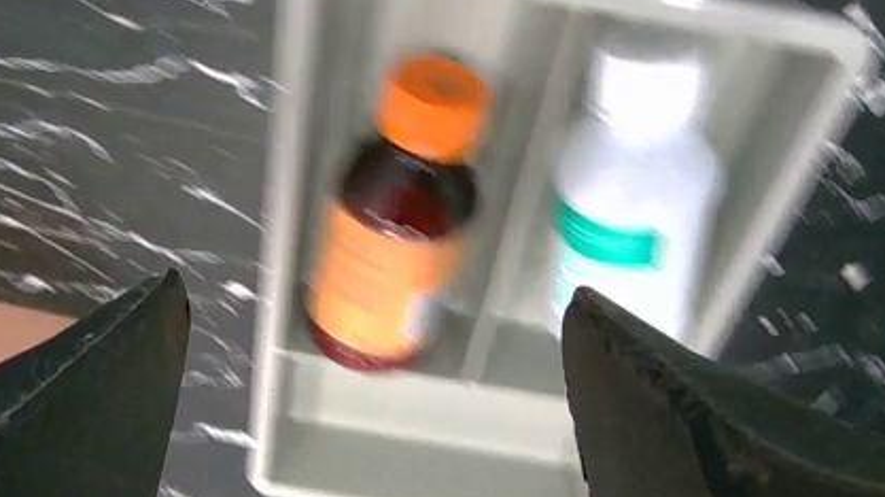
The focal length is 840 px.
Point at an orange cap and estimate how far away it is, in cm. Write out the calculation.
Pixel: (434, 103)
Endpoints: (385, 89), (483, 124)
Size in the image = √((483 - 385)² + (124 - 89)²) = 104 px
Actual size ≈ 2.8 cm
Depth = focal length · actual size / size in the image = 840 · 2.8 / 104 = 22.6 cm
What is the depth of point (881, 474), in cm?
6.4
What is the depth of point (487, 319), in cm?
30.3
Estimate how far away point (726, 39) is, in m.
0.238
